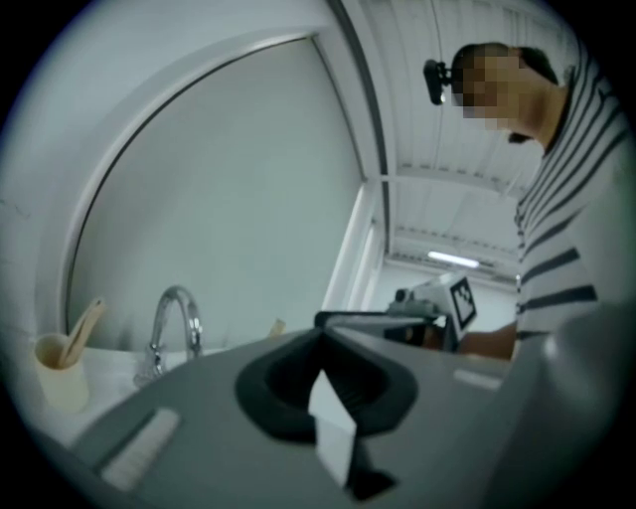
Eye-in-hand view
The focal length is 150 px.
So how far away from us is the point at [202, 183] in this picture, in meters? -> 0.353 meters, roughly.
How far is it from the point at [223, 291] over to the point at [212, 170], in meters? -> Just about 0.414 meters.
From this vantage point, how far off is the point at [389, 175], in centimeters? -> The point at [389, 175] sits about 161.1 centimeters away.
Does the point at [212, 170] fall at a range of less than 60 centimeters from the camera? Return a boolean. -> True
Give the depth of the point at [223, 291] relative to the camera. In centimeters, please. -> Roughly 48.6 centimeters from the viewpoint.
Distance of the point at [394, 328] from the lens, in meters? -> Its depth is about 0.120 meters.
